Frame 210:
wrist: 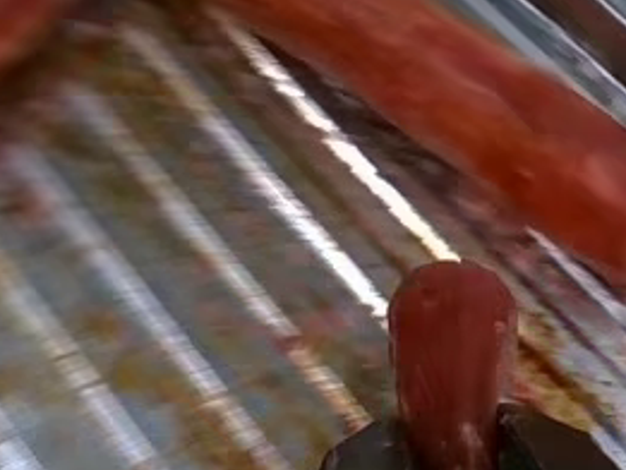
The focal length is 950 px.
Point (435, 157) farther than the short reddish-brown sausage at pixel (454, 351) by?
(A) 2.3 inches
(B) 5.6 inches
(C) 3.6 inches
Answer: A
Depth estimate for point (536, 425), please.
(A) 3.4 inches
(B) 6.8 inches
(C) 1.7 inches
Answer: A
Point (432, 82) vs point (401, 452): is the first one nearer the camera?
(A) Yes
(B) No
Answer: B
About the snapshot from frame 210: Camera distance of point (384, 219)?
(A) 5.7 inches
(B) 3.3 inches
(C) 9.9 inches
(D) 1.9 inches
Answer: A
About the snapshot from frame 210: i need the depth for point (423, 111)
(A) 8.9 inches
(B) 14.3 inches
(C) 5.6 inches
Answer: C
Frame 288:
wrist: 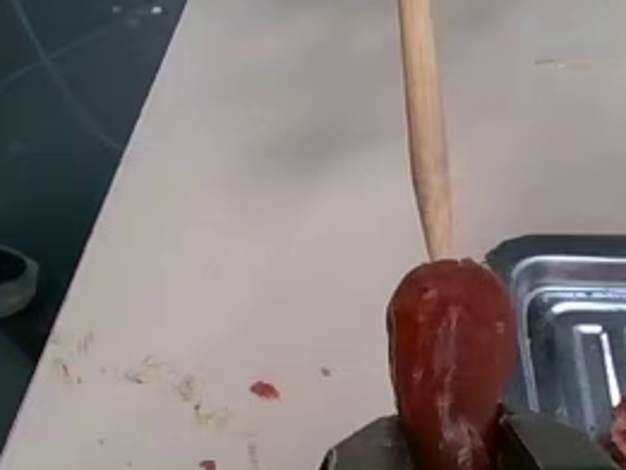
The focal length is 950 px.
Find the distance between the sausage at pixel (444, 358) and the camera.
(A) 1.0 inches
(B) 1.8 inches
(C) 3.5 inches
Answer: C
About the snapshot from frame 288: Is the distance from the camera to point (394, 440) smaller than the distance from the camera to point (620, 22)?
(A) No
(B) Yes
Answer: B
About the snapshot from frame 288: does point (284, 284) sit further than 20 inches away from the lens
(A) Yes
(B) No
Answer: B
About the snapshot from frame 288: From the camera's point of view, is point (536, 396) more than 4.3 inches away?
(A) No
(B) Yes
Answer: B
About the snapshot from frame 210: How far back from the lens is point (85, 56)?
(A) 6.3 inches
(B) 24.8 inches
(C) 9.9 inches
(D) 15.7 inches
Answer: A
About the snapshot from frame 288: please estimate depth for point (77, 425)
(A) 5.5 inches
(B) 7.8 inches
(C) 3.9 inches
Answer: B
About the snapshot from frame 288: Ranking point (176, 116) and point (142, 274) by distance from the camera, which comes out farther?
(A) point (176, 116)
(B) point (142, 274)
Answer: A
